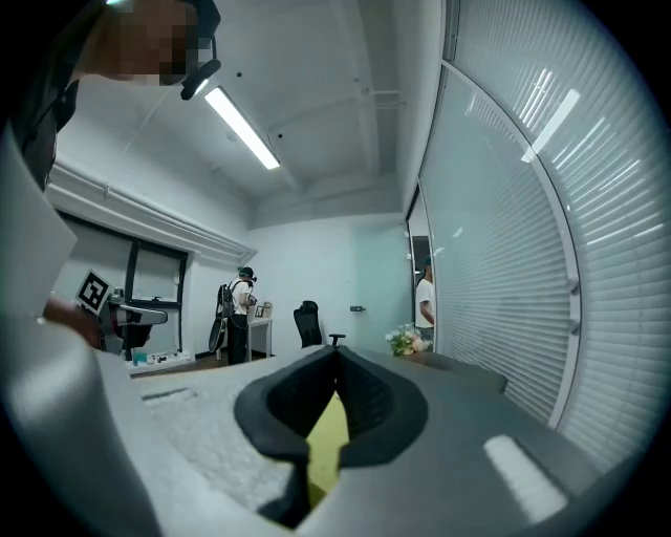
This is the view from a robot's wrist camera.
What depth does the camera see the spot at (319, 237) at? 2.84 metres
What depth does the camera see the spot at (301, 187) at? 3.12 metres
What depth does the camera see the spot at (330, 160) at? 2.73 metres
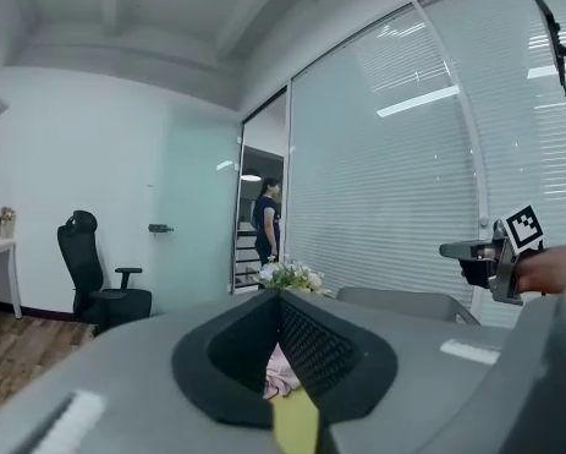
What depth does the camera see the spot at (302, 223) at? 1.25 metres
What depth does the camera see the spot at (259, 39) at? 1.83 metres
What depth does the camera see the spot at (115, 169) at? 1.38 metres
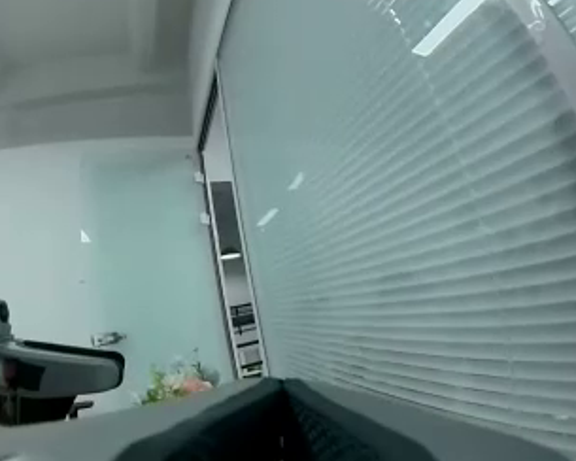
What depth does the camera see the spot at (397, 221) at? 0.48 metres
What depth does the camera see the spot at (325, 138) at? 0.65 metres
What depth does the camera see the spot at (286, 123) at? 0.82 metres
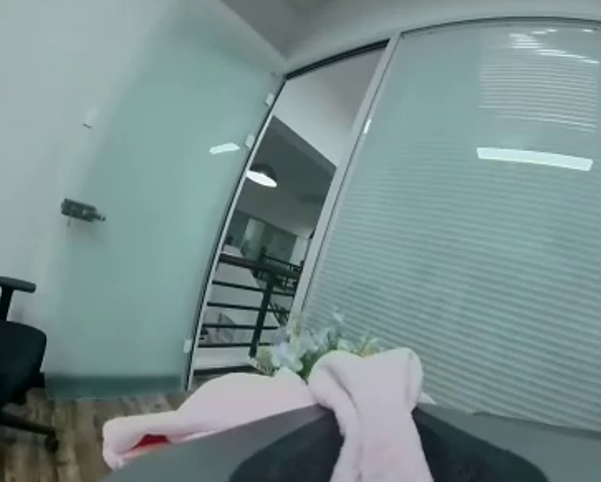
What depth does the camera see the spot at (163, 313) at? 1.63 metres
What depth does the camera see the spot at (259, 166) at? 2.68 metres
What depth does the camera see the spot at (325, 90) at? 2.13 metres
